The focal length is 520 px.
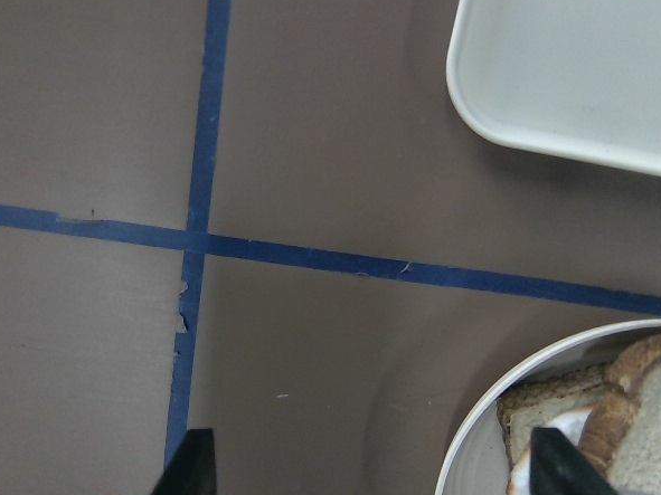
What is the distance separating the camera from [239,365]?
0.26m

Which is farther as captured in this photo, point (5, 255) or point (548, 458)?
point (5, 255)

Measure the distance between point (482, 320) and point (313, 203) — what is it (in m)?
0.10

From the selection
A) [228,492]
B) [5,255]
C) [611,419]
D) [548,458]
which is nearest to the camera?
[548,458]

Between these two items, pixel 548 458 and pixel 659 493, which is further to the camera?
pixel 659 493

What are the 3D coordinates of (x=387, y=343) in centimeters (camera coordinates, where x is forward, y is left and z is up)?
(25.6, -2.8, -4.8)

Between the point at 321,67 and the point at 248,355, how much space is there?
0.14 m

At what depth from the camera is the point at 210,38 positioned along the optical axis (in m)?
0.22

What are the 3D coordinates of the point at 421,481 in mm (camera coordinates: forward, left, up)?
(273, -48, -124)

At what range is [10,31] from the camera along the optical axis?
0.725 ft

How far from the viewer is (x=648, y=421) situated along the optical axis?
0.22m

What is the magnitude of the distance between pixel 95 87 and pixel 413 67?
13.9 centimetres

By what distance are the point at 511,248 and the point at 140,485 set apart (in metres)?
0.23

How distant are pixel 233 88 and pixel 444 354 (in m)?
0.16

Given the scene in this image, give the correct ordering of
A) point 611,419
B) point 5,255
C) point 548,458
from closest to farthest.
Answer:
point 548,458 → point 611,419 → point 5,255

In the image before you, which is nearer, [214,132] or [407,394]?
[214,132]

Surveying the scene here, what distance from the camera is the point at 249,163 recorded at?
236 millimetres

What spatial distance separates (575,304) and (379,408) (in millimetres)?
110

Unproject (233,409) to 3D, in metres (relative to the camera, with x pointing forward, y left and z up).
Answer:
(0.262, 0.049, -0.082)

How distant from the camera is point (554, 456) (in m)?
0.13

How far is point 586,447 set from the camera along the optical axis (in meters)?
0.22

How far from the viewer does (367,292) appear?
0.25 metres

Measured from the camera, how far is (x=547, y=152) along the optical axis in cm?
22.7
